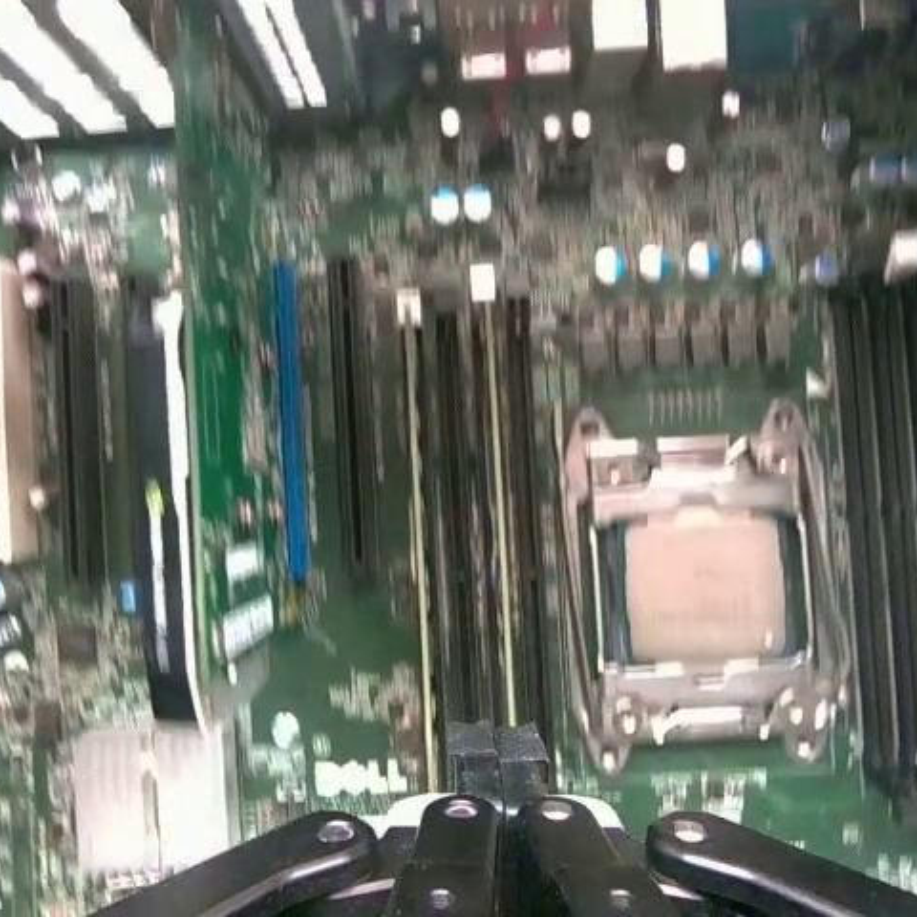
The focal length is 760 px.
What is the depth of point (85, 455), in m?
0.220
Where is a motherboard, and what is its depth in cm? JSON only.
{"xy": [566, 411], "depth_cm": 22.1}
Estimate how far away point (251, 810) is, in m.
0.220
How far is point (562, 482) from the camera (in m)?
0.217
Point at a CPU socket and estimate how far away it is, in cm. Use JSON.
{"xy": [709, 635], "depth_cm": 21.1}
